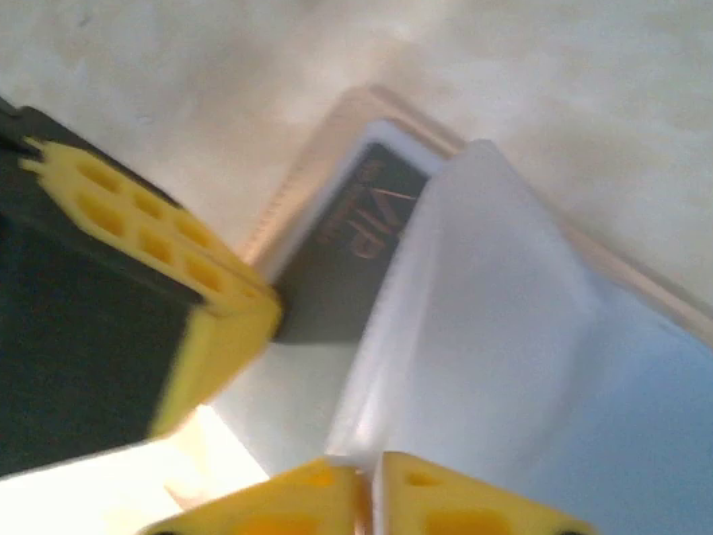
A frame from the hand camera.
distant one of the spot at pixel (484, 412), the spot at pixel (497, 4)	the spot at pixel (497, 4)
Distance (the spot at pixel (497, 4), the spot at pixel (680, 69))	0.05 metres
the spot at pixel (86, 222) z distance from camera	0.09 metres
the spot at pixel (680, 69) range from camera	0.12 metres
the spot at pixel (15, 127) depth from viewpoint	0.10 metres
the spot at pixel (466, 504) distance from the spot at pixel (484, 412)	0.05 metres
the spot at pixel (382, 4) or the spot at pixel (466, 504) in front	the spot at pixel (466, 504)
